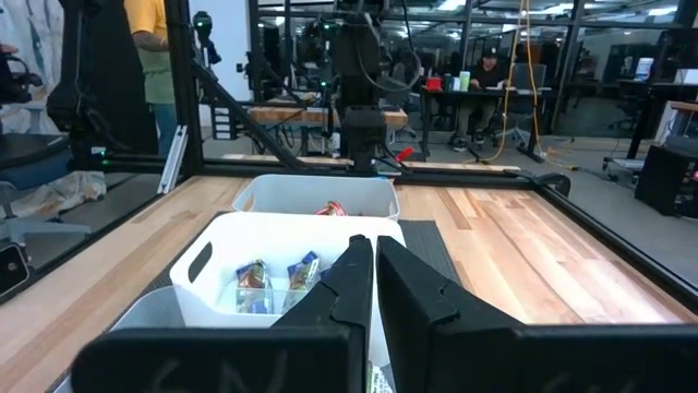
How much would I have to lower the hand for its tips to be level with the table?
About 19.0 cm
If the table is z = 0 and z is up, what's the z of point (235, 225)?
About 7.2 cm
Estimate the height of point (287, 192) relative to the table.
About 5.6 cm
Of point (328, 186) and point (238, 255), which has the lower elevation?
Point (238, 255)
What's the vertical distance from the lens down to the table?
About 24.7 cm
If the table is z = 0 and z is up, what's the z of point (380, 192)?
About 6.2 cm
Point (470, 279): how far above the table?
About 0.0 cm
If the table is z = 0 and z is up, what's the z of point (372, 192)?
About 6.0 cm
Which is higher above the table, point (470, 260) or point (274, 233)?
Point (274, 233)
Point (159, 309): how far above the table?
About 5.3 cm
